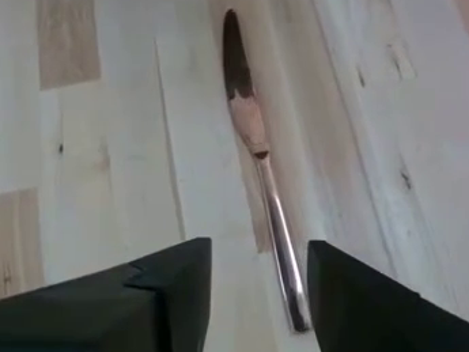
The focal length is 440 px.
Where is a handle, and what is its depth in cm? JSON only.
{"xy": [282, 242], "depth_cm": 27.6}
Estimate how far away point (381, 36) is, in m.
0.313
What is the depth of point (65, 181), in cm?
30.0
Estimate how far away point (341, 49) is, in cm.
31.3
